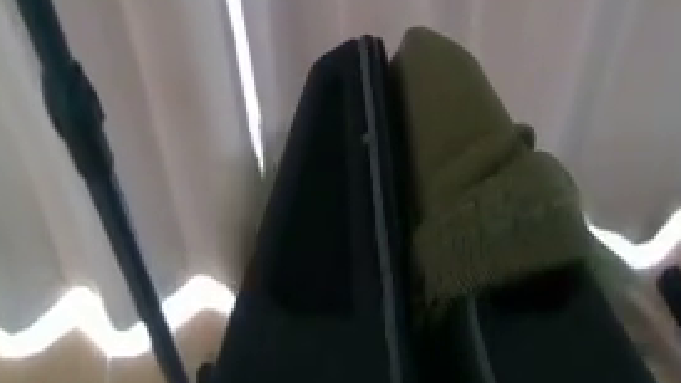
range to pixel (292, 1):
82.4 cm
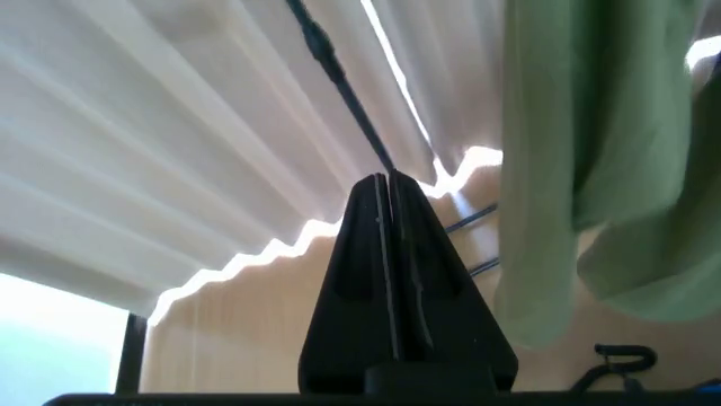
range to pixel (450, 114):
106.0 cm
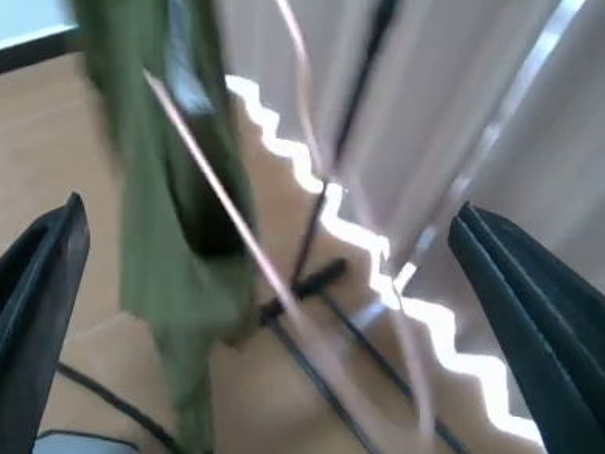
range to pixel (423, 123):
103.1 cm
